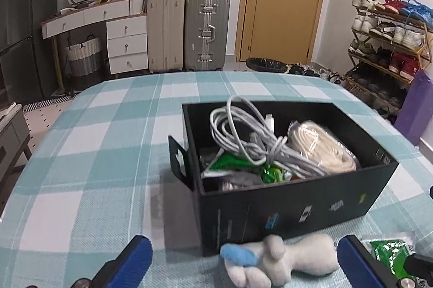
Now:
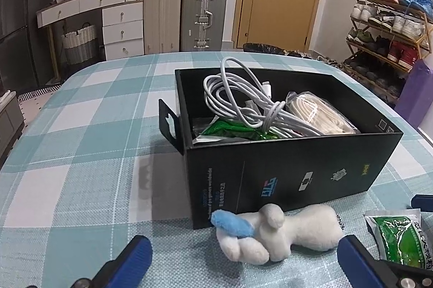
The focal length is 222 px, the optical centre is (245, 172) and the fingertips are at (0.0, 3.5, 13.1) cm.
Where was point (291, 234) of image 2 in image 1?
[291, 261]
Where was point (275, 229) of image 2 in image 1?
[277, 259]
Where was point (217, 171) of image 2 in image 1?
[225, 211]
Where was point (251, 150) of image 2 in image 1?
[256, 194]
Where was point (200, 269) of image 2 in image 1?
out of view
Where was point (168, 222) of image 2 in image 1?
[180, 250]
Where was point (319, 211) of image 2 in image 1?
[317, 240]
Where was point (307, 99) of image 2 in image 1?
[309, 129]
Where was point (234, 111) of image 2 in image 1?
[238, 147]
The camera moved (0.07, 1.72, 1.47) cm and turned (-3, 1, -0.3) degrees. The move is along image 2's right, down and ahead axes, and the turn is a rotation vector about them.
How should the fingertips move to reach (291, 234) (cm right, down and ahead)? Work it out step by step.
In image 1: (291, 261)
Lens distortion: too large to triangulate
Estimated depth ≈ 13.9 cm
Right of the camera ≈ 3.0 cm
Down from the camera ≈ 4.0 cm
Offset = (right, down, depth) − fingertips = (3.0, 4.0, 13.9) − (0.0, 3.5, 13.1) = (3.0, 0.5, 0.8) cm
If I closed now, would that point be between the fingertips? maybe
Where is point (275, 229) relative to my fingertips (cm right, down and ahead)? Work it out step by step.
In image 1: (277, 259)
Lens distortion: too large to triangulate
Estimated depth ≈ 12.7 cm
Right of the camera = (x − centre x) × depth ÷ focal length = (275 − 245) × 12.7 ÷ 222 = 1.7 cm
Down from the camera = (y − centre y) × depth ÷ focal length = (229 − 172) × 12.7 ÷ 222 = 3.3 cm
Offset = (right, down, depth) − fingertips = (1.7, 3.3, 12.7) − (0.0, 3.5, 13.1) = (1.7, -0.2, -0.4) cm
If I closed now, would that point be between the fingertips? yes
